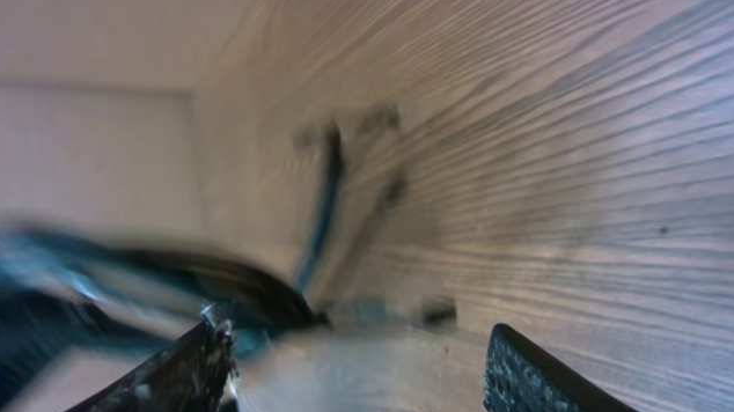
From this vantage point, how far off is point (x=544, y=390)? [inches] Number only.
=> 2.7
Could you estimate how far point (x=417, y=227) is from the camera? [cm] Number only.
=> 34.6
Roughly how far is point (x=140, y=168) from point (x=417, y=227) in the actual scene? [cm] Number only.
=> 78.7
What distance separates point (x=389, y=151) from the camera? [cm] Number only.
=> 36.4
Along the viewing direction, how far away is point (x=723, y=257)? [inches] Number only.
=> 7.1
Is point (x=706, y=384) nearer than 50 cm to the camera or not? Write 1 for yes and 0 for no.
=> 1
